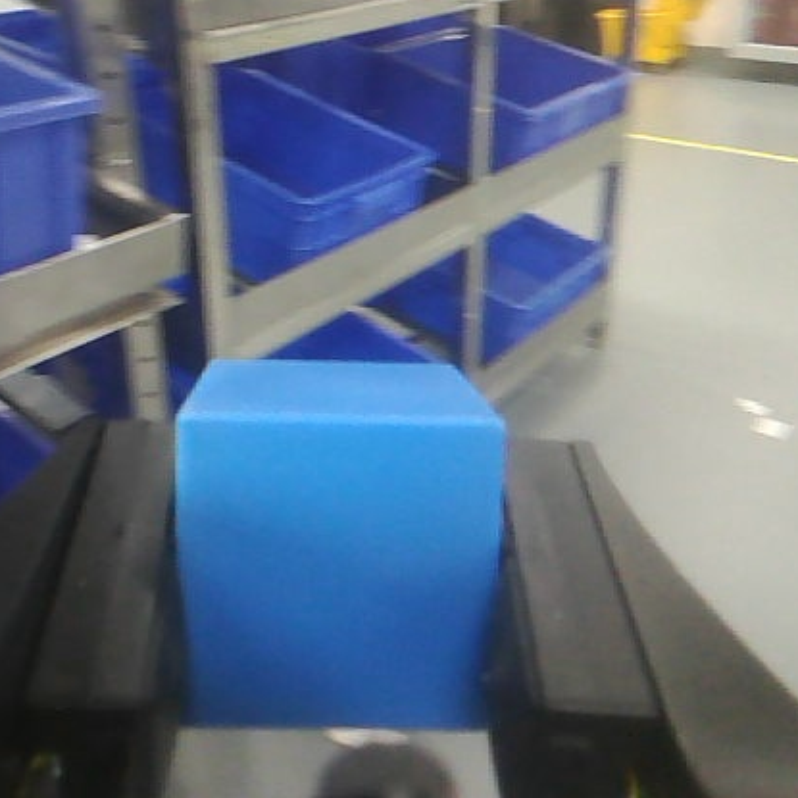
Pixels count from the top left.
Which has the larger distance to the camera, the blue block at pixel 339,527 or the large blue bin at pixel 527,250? the large blue bin
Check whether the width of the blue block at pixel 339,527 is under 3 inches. yes
